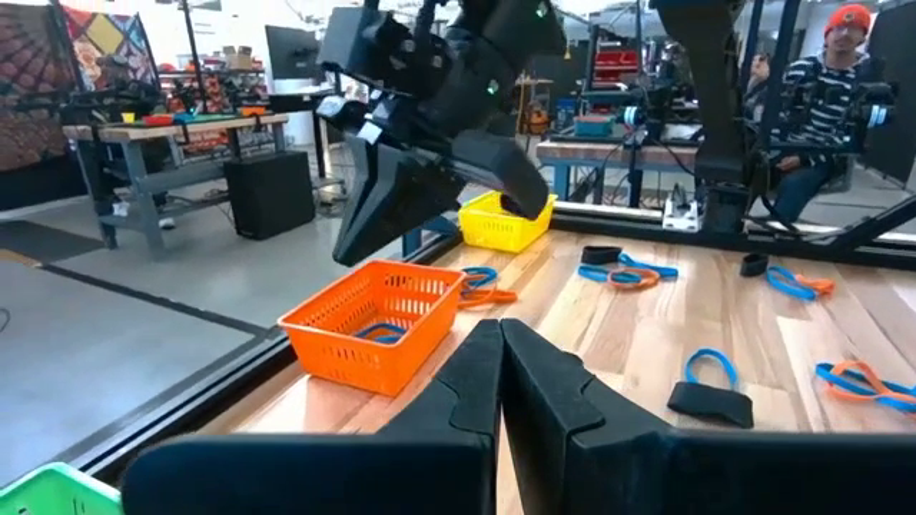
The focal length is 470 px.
> After a 7.3 inches push forward along its pointing axis, is the end effector still shy of the green basket at (55, 491)? Write 1 for yes and 0 for no.
0
> What is the lateral distance, with direction, from the gripper tips to the green basket at (55, 491)? Report lengths in inches.
8.4 left
> Where does the orange basket at (398, 293) sit laterally compared with the fingertips? Report lengths in inches.
3.1 left
> how much further forward from the jaw tips to the orange basket at (398, 293)
Report lengths in inches. Leave out the unit.
13.9
> how much up/down does the arm need to go, in the end effector's frame, to face the green basket at (55, 491) straight on
Report lengths in inches.
5.2 down
